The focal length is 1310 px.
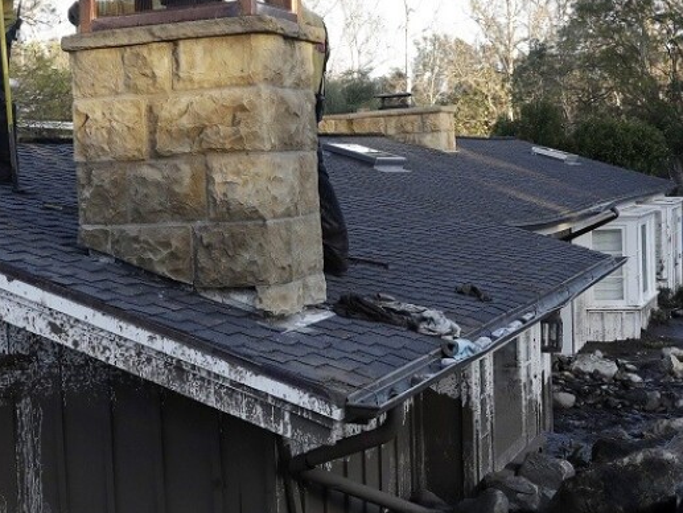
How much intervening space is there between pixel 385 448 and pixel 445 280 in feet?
4.43

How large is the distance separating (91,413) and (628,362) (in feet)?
45.7

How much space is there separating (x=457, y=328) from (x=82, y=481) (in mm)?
2208

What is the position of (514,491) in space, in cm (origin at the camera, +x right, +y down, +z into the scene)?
(127, 174, 998)

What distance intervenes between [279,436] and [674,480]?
304 cm

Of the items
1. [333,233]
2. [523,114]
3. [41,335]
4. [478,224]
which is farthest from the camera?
[523,114]

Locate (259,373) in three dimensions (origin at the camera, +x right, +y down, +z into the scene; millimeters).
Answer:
(-361, 515, 5780)

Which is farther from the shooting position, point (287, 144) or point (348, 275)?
point (348, 275)

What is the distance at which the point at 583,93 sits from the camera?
41.8 m

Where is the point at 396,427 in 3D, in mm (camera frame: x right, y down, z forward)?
(295, 929, 7215)

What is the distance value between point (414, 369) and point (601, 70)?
35034mm

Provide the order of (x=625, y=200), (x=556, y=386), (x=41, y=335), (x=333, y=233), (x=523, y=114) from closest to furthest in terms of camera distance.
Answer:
(x=41, y=335) < (x=333, y=233) < (x=556, y=386) < (x=625, y=200) < (x=523, y=114)

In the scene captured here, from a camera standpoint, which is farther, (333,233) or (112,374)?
(333,233)

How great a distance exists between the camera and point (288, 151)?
6951 millimetres

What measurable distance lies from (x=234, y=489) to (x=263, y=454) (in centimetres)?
25

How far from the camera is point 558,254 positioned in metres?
12.5

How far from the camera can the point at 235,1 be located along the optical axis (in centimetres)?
692

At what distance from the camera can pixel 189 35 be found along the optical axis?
6869 mm

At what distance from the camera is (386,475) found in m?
8.50

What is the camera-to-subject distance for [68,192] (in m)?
8.67

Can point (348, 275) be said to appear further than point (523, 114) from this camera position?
No

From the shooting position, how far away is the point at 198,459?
22.1 feet

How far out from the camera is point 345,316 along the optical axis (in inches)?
283
